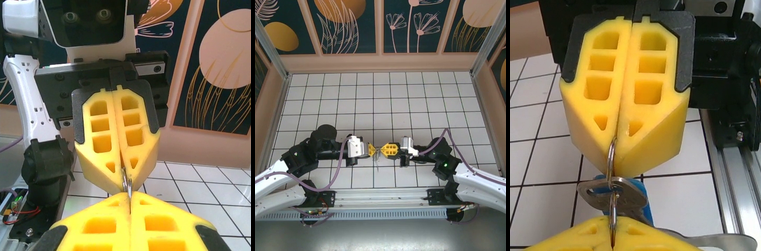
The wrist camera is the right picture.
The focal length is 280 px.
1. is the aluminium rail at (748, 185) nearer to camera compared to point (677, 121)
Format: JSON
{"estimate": false}
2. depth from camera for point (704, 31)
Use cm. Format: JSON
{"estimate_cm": 15.2}
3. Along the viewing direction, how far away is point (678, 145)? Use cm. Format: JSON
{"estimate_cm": 11.8}
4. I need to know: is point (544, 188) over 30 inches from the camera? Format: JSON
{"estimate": false}
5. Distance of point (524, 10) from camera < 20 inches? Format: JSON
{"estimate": false}
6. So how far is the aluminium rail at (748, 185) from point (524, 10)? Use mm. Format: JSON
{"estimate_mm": 652}
